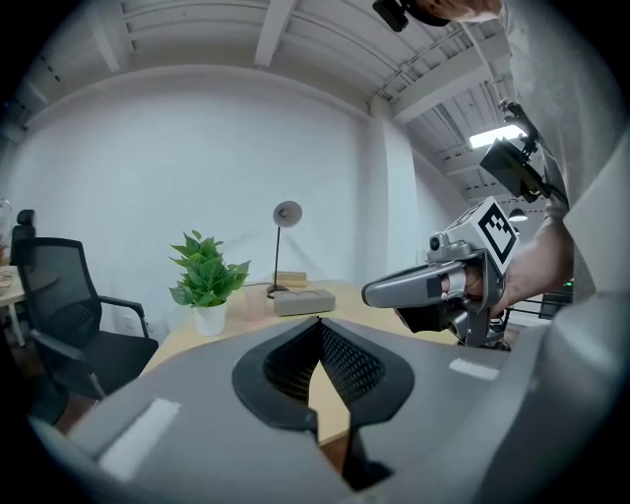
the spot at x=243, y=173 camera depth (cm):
90
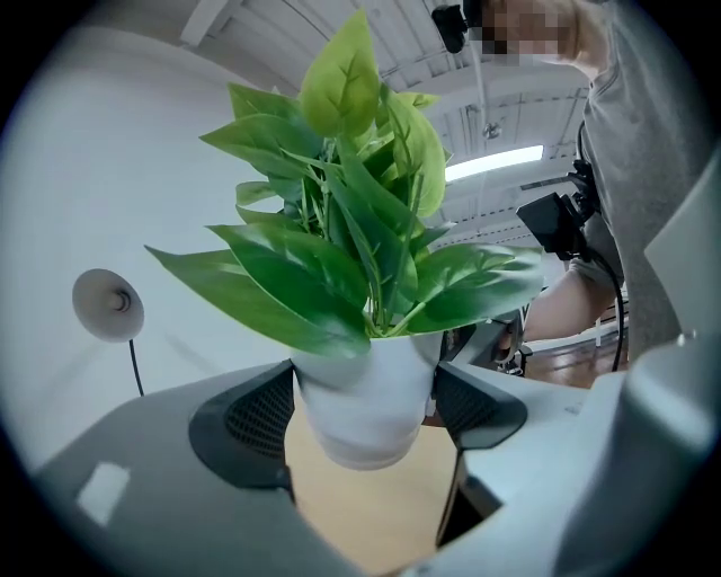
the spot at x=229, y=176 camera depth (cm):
60
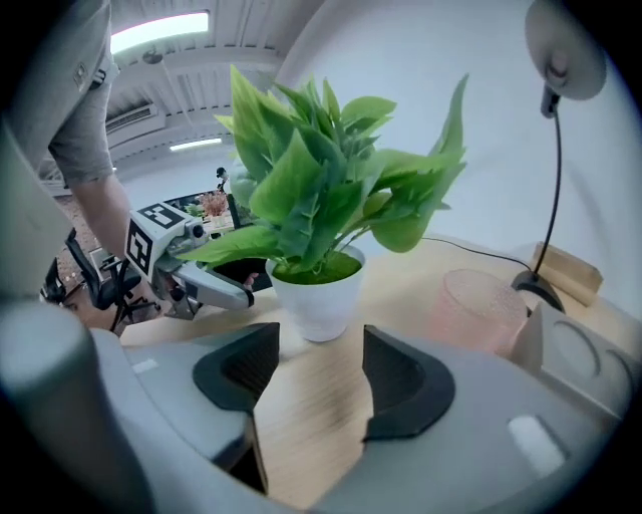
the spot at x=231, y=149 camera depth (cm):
292
